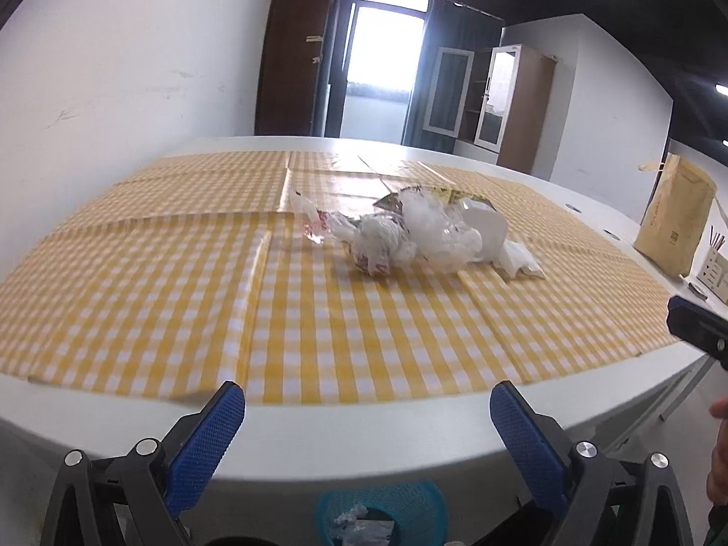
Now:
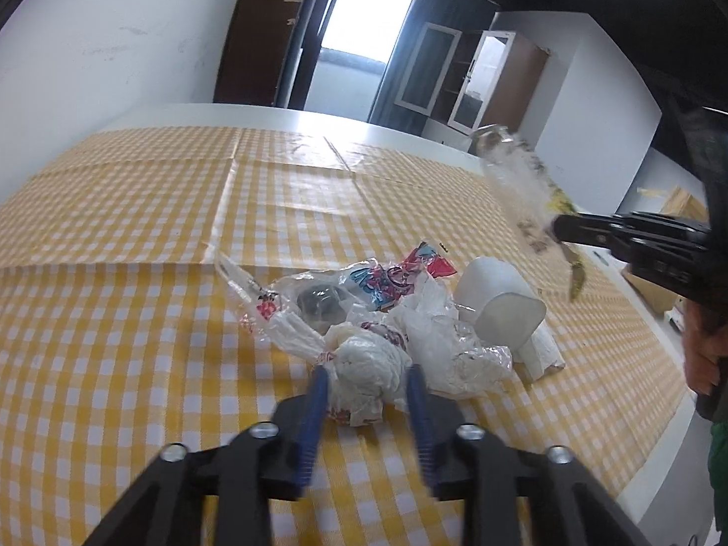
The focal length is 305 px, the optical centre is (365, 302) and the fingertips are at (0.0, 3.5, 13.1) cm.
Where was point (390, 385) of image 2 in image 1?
[391, 240]
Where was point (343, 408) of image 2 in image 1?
[363, 254]
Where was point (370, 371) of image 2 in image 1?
[377, 226]
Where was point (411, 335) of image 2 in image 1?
[408, 216]
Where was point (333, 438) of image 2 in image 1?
[358, 280]
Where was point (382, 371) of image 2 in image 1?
[385, 228]
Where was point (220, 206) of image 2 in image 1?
[283, 192]
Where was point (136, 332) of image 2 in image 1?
[234, 242]
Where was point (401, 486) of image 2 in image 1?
[401, 305]
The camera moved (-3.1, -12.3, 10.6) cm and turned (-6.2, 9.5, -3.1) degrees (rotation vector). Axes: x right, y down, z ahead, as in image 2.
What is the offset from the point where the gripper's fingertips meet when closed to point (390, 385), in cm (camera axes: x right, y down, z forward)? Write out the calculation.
Same point in image 1: (391, 240)
Lens distortion: small
Without the rotation = (391, 240) rotated by (6.2, -9.5, 3.1) degrees = (345, 205)
Disparity in y = 205 − 385 = -180 px
Pixels from centre = 205 − 302 = -97 px
Depth = (focal length × move down − pixels from centre × move ahead) / disparity = (305 × (-12.3) − (-97) × 10.6) / (-180) = (-3751.5 − (-1028.2)) / (-180) = -2723.3 / (-180) = 15.1 cm
Right of the camera = (x − centre x) × depth / focal length = (390 − 365) × 15.1 / 305 = 1.2 cm
Down from the camera = (y − centre y) × depth / focal length = (385 − 302) × 15.1 / 305 = 4.1 cm
From the fingertips = (right, down, depth) − fingertips = (1.2, 4.1, 15.1) − (0.0, 3.5, 13.1) = (1.2, 0.6, 2.0) cm
Between the fingers? no
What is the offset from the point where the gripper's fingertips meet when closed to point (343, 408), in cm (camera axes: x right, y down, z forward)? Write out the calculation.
Same point in image 1: (363, 254)
Lens distortion: small
Without the rotation = (363, 254) rotated by (6.2, -9.5, 3.1) degrees = (315, 217)
Disparity in y = 217 − 408 = -191 px
Pixels from centre = 217 − 302 = -85 px
Depth = (focal length × move down − pixels from centre × move ahead) / disparity = (305 × (-12.3) − (-85) × 10.6) / (-191) = (-3751.5 − (-901)) / (-191) = -2850.5 / (-191) = 14.9 cm
Right of the camera ≈ -1.1 cm
Down from the camera ≈ 5.4 cm
From the fingertips = (right, down, depth) − fingertips = (-1.1, 5.4, 14.9) − (0.0, 3.5, 13.1) = (-1.1, 1.9, 1.8) cm
Between the fingers? no
